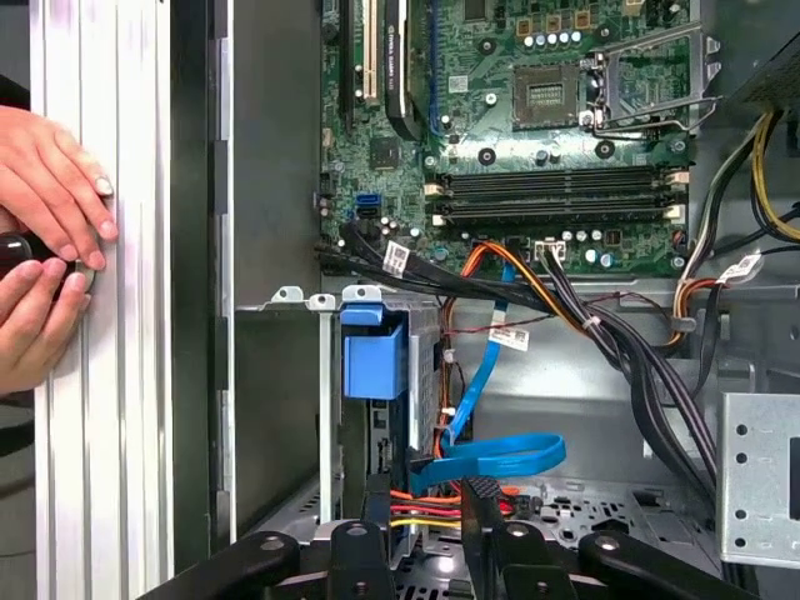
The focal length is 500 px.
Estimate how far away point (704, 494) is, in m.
0.206
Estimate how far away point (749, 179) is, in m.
0.304
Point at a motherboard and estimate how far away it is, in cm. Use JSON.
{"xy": [518, 124], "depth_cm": 33.0}
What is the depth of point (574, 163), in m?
0.323
